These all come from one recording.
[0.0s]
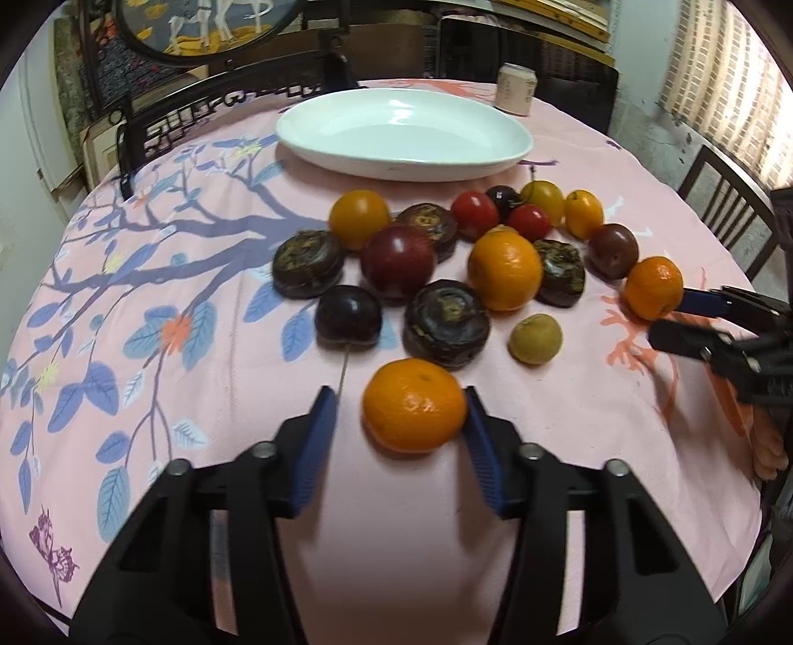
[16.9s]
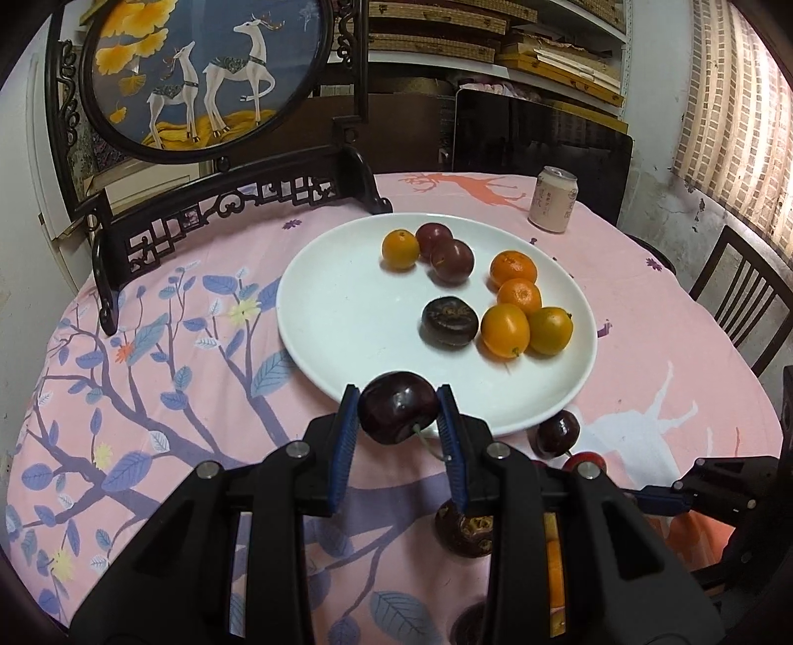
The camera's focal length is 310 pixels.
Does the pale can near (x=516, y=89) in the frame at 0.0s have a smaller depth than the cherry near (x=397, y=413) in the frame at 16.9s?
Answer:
nope
